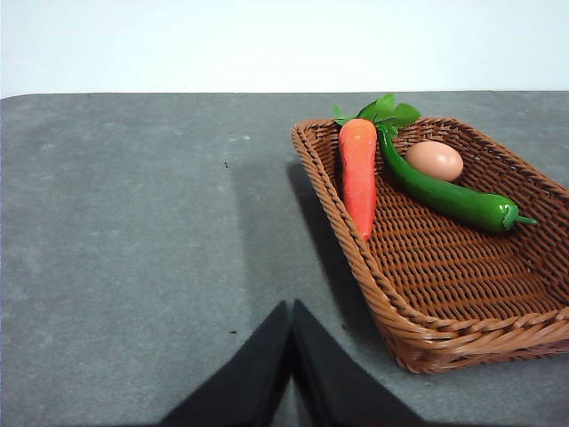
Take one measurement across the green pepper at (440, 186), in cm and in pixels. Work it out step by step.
Actual span ≈ 14.8 cm
Endpoints: (381, 152), (511, 228)
Span in pixels = √((511 − 381)² + (228 − 152)²) = 151 px
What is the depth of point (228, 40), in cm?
68.0
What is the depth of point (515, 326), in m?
0.20
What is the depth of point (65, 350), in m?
0.26
